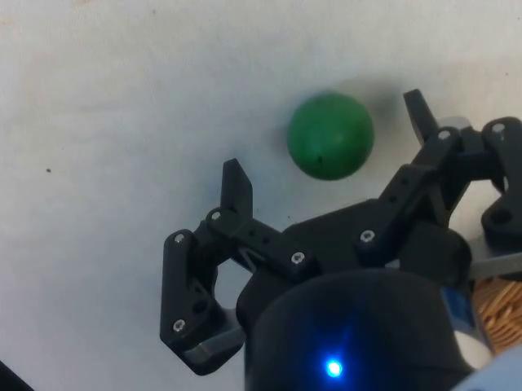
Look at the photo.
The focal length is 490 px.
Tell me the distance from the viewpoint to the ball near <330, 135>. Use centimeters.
23.0 centimeters
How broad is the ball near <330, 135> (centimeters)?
4.3 centimeters
